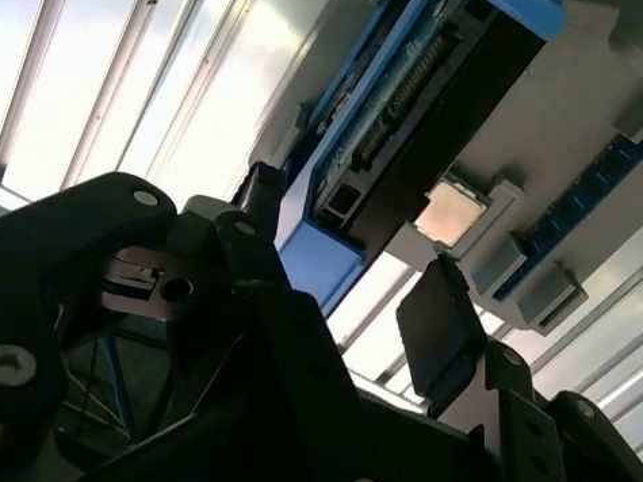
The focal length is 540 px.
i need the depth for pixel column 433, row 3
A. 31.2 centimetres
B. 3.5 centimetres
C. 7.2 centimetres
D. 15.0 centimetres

D

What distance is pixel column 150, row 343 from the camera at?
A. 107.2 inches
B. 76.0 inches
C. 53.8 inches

C

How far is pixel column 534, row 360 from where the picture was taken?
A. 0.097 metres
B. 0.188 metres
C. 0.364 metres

C

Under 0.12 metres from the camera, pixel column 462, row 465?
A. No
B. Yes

B

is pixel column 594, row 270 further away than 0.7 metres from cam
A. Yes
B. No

B

